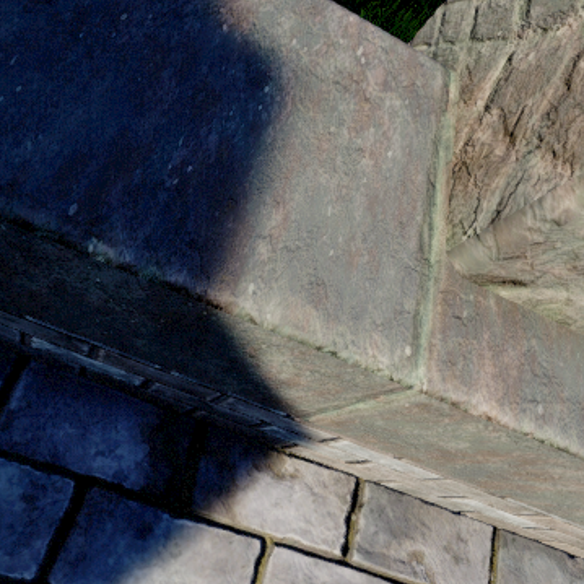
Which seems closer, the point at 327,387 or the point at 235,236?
the point at 235,236

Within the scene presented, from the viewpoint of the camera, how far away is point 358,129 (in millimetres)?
1196

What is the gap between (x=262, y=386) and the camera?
131 centimetres

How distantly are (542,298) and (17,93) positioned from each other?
1146 millimetres

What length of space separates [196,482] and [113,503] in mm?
267

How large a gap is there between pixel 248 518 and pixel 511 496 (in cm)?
84

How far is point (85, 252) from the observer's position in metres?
0.87

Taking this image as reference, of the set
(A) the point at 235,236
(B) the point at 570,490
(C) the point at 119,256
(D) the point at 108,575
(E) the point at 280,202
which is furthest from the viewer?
(D) the point at 108,575

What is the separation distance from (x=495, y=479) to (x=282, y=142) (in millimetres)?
1092

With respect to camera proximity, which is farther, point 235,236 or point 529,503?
point 529,503

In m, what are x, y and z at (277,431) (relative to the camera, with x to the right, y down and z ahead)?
(-0.05, 0.43, 1.77)

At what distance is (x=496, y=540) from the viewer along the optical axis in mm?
2276

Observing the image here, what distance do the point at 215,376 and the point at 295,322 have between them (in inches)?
17.2

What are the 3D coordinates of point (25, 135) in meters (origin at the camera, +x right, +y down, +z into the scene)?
(-0.46, -0.27, 0.87)

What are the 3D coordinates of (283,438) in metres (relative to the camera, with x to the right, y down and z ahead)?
(-0.03, 0.46, 1.83)

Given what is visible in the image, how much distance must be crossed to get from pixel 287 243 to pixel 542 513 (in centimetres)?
138

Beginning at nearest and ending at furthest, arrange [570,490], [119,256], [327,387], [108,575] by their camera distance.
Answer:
[119,256] < [327,387] < [570,490] < [108,575]

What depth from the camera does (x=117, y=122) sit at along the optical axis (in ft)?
3.10

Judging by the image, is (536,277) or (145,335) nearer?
(536,277)

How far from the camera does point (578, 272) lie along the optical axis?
105cm

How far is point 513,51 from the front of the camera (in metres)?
1.21

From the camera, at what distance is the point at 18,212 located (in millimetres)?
830

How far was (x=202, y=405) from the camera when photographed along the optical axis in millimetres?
1717
